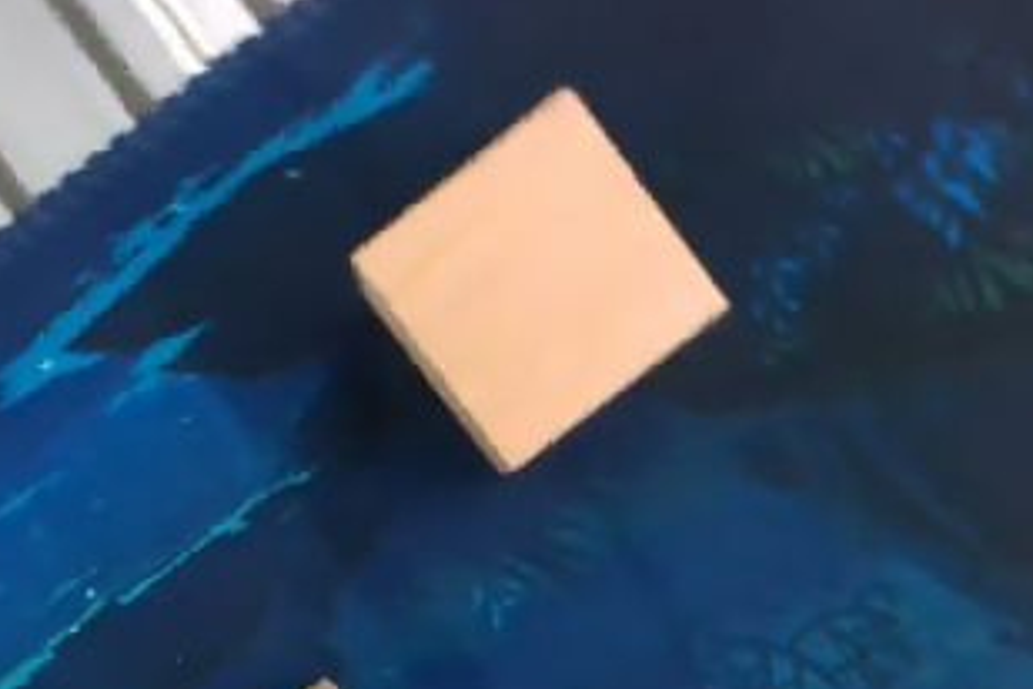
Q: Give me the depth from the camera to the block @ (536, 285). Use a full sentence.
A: From where the picture was taken, the block @ (536, 285) is about 34 centimetres away.
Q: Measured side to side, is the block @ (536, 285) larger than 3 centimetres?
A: yes
